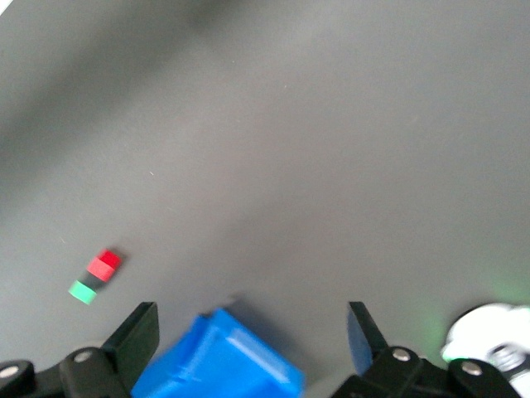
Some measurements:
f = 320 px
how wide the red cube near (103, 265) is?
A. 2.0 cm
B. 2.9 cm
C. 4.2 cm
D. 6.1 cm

C. 4.2 cm

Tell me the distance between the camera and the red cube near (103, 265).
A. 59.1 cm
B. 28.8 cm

A. 59.1 cm

